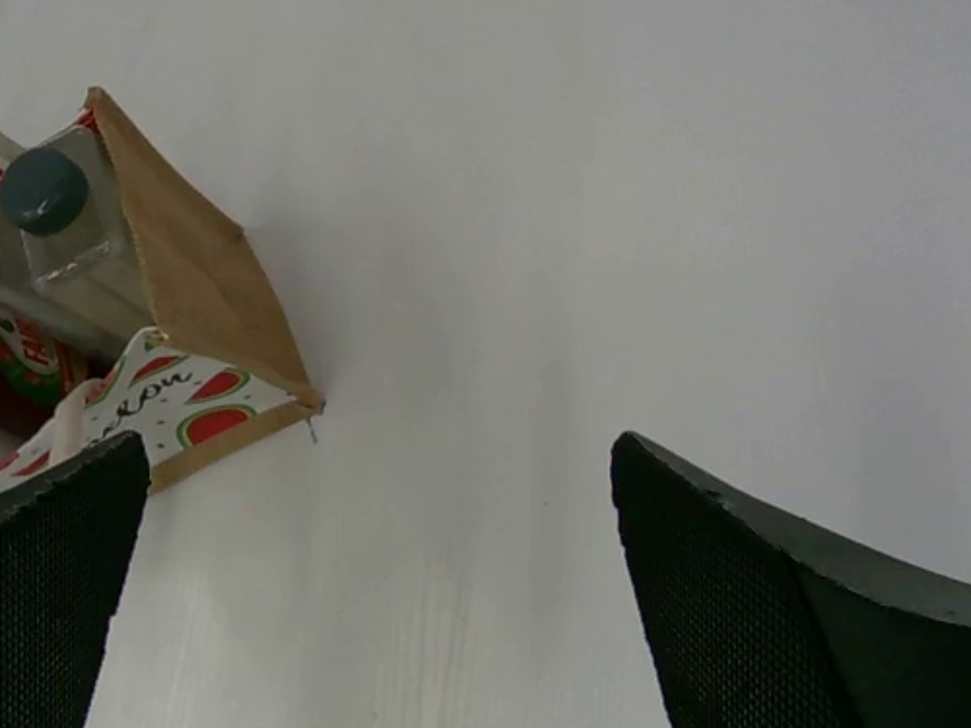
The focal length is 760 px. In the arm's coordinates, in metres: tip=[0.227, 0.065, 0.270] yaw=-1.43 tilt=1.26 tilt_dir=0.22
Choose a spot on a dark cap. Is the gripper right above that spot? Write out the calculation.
Dark cap: at (41, 193)
Going straight down, the gripper lands at: (507, 564)
Offset right in the picture ≈ -0.159 m
Offset up in the picture ≈ 0.130 m
Picture right, in the arm's axes = (cos(yaw), sin(yaw)) = (cos(-1.43), sin(-1.43)) = (0.140, -0.990)
Picture up, in the arm's axes = (-sin(yaw), cos(yaw)) = (0.990, 0.140)
Move = offset right * picture right + offset up * picture up = -0.159 * (0.140, -0.990) + 0.130 * (0.990, 0.140) = (0.106, 0.176) m
Target = tip + move = (0.227, 0.065) + (0.106, 0.176) = (0.333, 0.241) m
Distance to move = sqrt(0.106^2 + 0.176^2) = 0.205 m
Lined up (within 0.02 m)? 0.205 >= 0.02, so no
